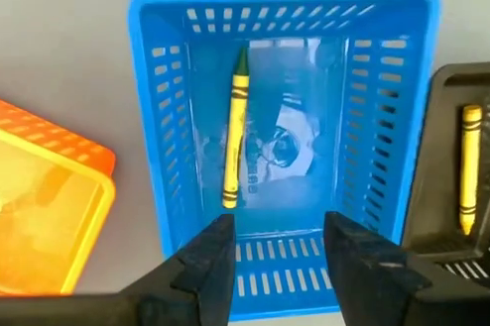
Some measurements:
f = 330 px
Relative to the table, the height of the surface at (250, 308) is 0.05 m.
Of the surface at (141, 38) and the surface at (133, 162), the surface at (141, 38) is higher.
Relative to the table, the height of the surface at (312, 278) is 0.04 m.
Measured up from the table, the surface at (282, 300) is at 0.05 m.
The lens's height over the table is 0.18 m.
